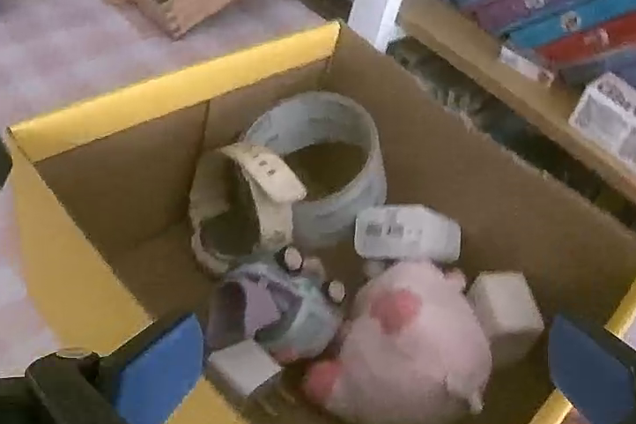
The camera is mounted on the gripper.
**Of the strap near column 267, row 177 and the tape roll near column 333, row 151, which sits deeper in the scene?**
The tape roll sits farther back.

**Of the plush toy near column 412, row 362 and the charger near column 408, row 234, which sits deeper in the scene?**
The charger sits farther back.

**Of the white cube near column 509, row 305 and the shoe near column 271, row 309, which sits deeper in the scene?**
The white cube sits farther back.

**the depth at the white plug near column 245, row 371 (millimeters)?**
I'd estimate 301 mm.

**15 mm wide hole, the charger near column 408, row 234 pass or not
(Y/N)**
N

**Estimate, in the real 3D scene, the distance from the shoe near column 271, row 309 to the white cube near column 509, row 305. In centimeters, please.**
Around 13.0 cm, point to point.

